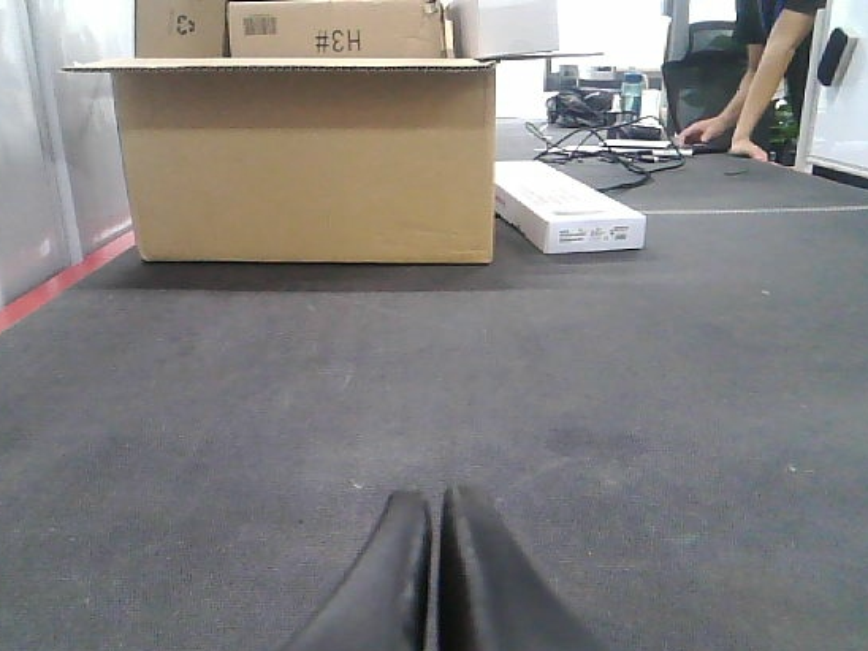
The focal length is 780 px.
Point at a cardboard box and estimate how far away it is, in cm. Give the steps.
Position in the image: (262, 159)
Opposite edges: (124, 160), (493, 160)
Size in the image = 493 - 124 = 369 px
True size ≈ 44.4 cm
Depth = focal length × true size / size in the image = 780 × 44.4 / 369 = 93.9 cm
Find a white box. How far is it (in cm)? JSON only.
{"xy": [558, 213], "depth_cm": 108.2}
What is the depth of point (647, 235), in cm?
115.5
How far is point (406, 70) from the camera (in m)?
0.838
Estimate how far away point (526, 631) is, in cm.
7.8
